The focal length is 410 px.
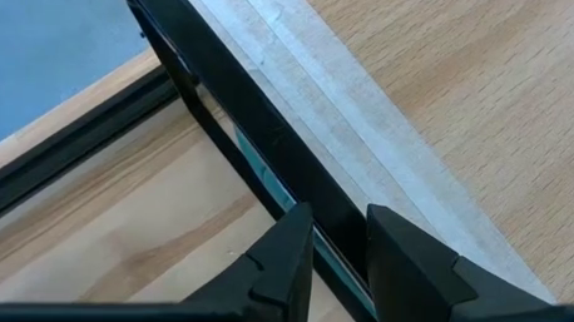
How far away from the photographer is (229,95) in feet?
0.37

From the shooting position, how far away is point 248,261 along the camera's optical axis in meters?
0.07

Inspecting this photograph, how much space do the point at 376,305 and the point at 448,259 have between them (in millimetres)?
27

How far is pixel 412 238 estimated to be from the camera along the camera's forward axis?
0.267 ft

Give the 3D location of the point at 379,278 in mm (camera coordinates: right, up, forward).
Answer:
(20, -26, 88)

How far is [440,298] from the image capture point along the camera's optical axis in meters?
0.06

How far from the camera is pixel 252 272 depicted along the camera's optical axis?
69 mm

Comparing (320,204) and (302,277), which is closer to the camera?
(302,277)

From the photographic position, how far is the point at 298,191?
0.11 meters

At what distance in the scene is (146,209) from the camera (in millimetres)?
272

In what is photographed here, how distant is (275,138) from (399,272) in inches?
2.00

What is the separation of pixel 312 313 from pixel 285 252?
0.20 metres

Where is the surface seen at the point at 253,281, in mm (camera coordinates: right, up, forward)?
(-5, -19, 65)

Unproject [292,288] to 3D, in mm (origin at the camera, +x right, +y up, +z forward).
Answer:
(1, -20, 63)

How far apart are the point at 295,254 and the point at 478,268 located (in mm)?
32

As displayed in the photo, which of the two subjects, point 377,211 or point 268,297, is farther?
point 377,211

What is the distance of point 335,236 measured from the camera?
107 mm

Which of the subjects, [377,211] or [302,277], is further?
[377,211]

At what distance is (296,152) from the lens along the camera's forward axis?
0.11 m
